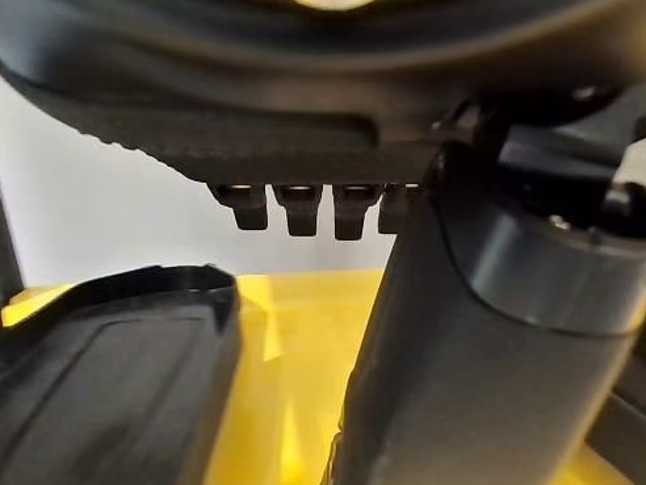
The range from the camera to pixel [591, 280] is 5.2 cm.
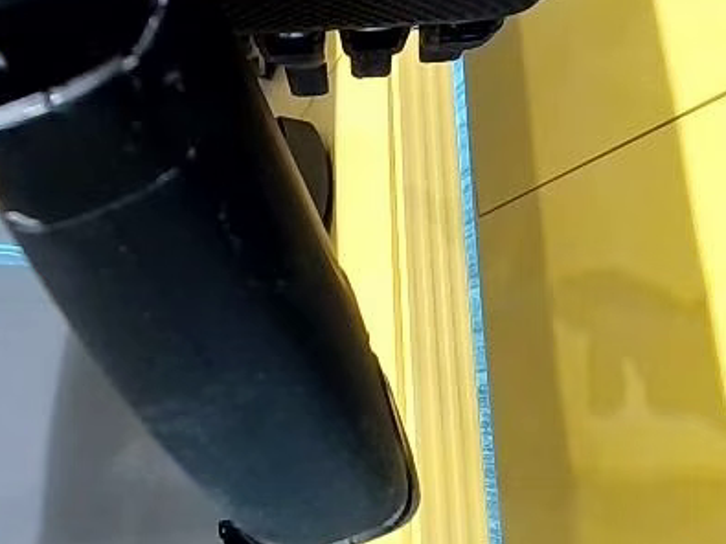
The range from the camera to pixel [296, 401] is 7.4 cm.
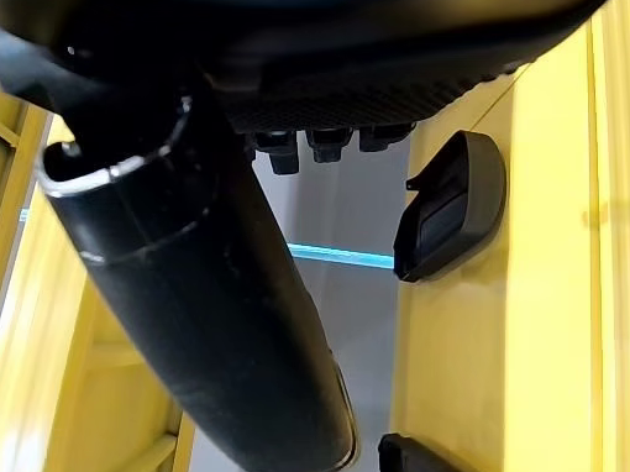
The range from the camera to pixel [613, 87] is 31.9 cm.
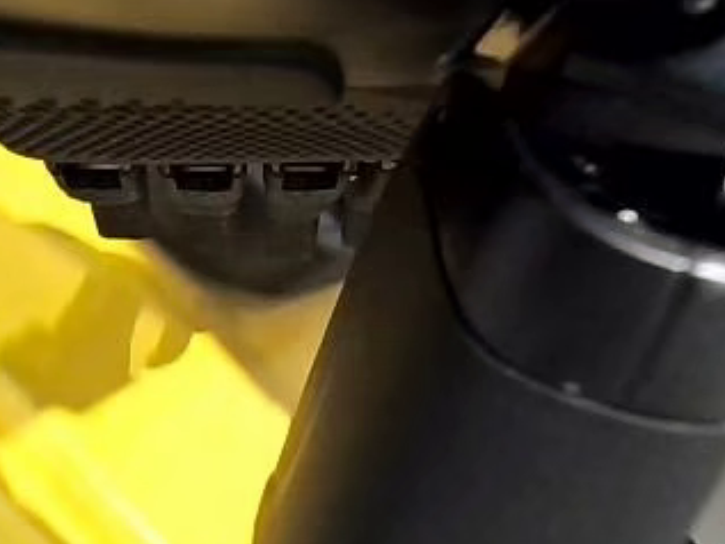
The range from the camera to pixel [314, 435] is 7.4 cm.
